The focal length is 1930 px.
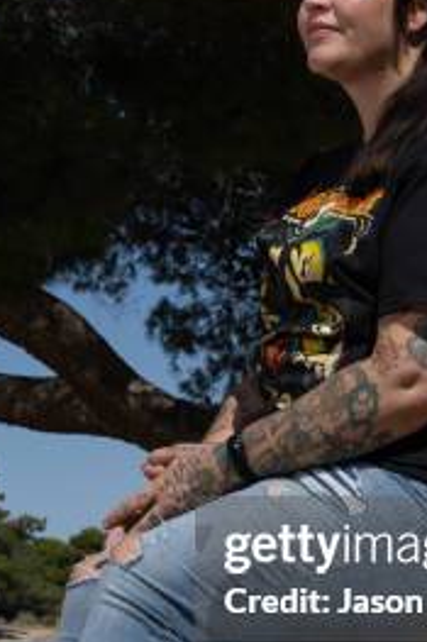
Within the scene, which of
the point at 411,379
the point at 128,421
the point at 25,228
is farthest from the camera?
the point at 128,421

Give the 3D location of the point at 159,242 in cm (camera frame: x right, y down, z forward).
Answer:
(-35, -51, 1263)

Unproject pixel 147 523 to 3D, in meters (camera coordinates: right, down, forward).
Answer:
(-0.10, 0.29, 2.80)

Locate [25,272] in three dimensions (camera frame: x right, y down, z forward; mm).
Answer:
(-977, -254, 10100)

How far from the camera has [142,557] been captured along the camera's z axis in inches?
106

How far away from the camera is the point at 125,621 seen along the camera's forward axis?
8.70 feet

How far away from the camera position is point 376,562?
2.69m

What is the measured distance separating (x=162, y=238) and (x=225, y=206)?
0.52m

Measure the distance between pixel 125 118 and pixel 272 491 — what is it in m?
7.75

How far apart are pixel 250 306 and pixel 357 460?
33.6 feet

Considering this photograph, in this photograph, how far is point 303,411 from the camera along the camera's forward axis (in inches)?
106

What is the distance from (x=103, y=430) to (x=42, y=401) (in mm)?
523

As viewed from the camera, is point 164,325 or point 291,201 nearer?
point 291,201

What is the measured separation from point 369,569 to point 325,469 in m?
0.15

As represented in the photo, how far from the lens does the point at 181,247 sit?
12659 mm

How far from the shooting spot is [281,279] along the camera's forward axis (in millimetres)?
2959

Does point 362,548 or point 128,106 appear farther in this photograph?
point 128,106

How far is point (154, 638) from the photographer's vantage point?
8.72 ft

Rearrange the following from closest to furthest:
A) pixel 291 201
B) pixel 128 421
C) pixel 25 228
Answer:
pixel 291 201 → pixel 25 228 → pixel 128 421

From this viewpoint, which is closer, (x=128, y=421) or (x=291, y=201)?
(x=291, y=201)

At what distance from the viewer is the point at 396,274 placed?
2.69 metres

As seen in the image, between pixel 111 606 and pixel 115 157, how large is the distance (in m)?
7.51

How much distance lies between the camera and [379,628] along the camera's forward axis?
2769 mm
